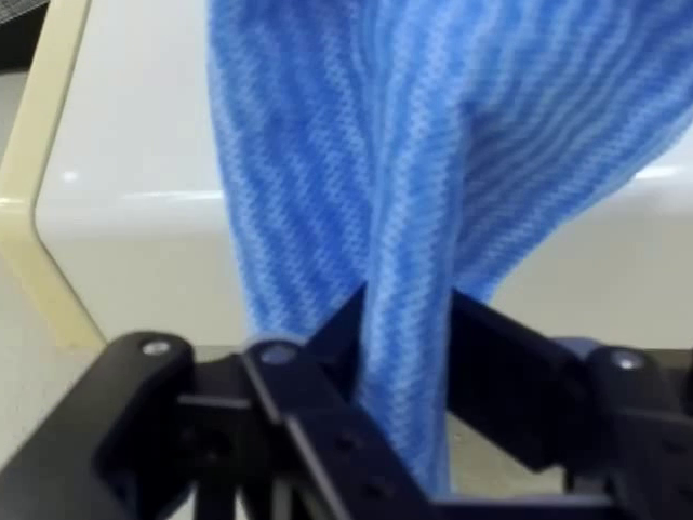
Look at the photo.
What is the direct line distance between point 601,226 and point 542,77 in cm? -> ~10.5 cm
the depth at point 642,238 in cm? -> ~25.2 cm
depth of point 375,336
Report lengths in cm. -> ~13.8 cm
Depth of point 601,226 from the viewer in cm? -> ~25.1 cm
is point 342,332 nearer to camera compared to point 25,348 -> yes
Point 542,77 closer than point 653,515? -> no
